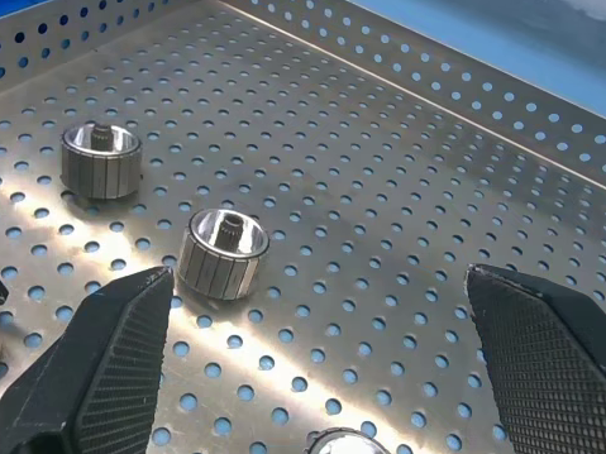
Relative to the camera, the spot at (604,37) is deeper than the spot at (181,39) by 17.8 centimeters.
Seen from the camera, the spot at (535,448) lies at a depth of 8.0 centimeters.
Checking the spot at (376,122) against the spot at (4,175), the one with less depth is the spot at (4,175).
